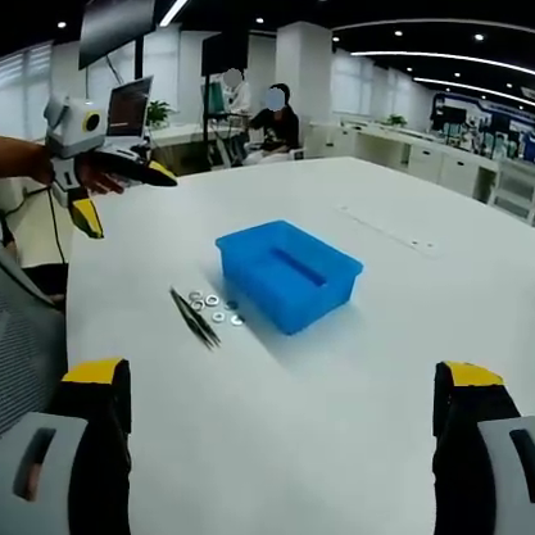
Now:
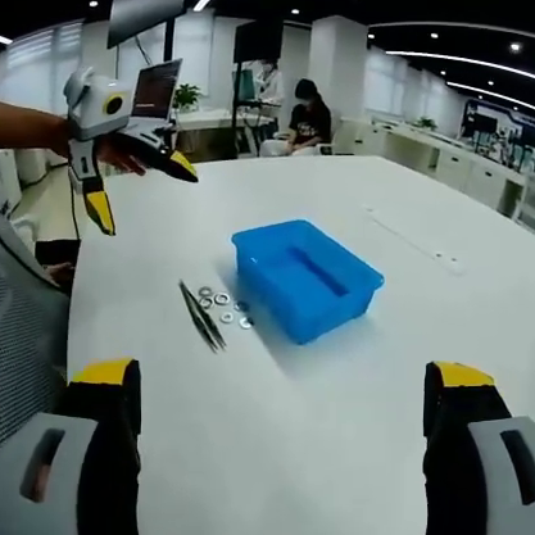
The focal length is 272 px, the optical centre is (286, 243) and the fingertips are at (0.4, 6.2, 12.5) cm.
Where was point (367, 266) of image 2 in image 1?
[346, 256]
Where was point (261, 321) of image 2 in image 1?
[250, 317]
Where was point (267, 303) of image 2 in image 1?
[254, 299]
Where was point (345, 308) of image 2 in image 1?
[328, 297]
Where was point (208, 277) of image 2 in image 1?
[196, 282]
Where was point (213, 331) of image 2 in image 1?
[207, 330]
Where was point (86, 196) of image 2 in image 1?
[72, 205]
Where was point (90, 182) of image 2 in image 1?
[75, 192]
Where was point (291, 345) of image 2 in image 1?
[280, 337]
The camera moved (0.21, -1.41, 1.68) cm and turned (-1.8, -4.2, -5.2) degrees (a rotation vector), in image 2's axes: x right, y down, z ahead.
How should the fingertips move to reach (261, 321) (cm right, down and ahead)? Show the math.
Match in image 1: (250, 317)
Lens distortion: small
With the camera's turn undone = (250, 317) rotated by (1.8, 4.2, 5.2) degrees = (264, 305)
Parallax in y = 305 - 321 = -16 px
Pixels from centre = 305 - 243 = 62 px
Depth = (focal length × move down - pixels from centre × move ahead) / parallax = (272 × (-1.41) - 62 × 1.68) / (-16) = (-383.52 - 104.16) / (-16) = -487.68 / (-16) = 30.5 cm
Right of the camera ≈ -2.9 cm
Down from the camera ≈ 9.0 cm
From the fingertips = (right, down, depth) - fingertips = (-2.9, 9.0, 30.5) - (0.4, 6.2, 12.5) = (-3.3, 2.8, 18.0) cm
If I closed now, would that point be between the fingertips? no
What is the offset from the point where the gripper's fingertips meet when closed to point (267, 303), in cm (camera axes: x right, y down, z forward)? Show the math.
Match in image 1: (254, 299)
Lens distortion: small
With the camera's turn undone = (254, 299) rotated by (1.8, 4.2, 5.2) degrees = (270, 288)
Parallax in y = 288 - 303 = -15 px
Pixels from centre = 288 - 243 = 45 px
Depth = (focal length × move down - pixels from centre × move ahead) / parallax = (272 × (-1.41) - 45 × 1.68) / (-15) = (-383.52 - 75.6) / (-15) = -459.12 / (-15) = 30.6 cm
Right of the camera = (x - centre x) × depth / focal length = (267 - 286) × 30.6 / 272 = -2.1 cm
Down from the camera = (y - centre y) × depth / focal length = (303 - 243) × 30.6 / 272 = 6.8 cm
From the fingertips = (right, down, depth) - fingertips = (-2.1, 6.8, 30.6) - (0.4, 6.2, 12.5) = (-2.5, 0.6, 18.1) cm
If I closed now, would that point be between the fingertips? no
